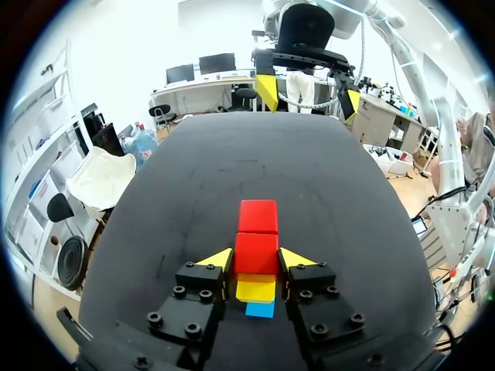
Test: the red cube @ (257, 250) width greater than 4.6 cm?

no

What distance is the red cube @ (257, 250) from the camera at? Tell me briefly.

The distance from the camera to the red cube @ (257, 250) is 105 mm.

